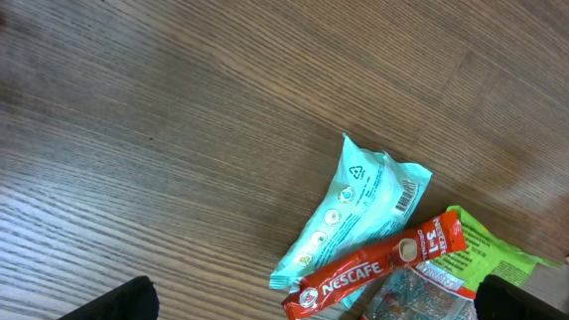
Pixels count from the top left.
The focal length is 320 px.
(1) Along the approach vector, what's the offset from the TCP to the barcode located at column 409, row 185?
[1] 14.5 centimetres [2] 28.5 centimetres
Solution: [1]
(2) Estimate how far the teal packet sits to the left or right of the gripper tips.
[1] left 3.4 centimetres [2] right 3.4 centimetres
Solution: [2]
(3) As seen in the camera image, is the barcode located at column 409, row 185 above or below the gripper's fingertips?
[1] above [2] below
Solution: [1]
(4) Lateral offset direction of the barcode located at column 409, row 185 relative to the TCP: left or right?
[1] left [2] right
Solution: [2]
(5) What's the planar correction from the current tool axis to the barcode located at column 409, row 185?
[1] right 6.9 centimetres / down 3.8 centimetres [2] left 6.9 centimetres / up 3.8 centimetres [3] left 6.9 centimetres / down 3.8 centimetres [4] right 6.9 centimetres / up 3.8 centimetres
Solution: [1]
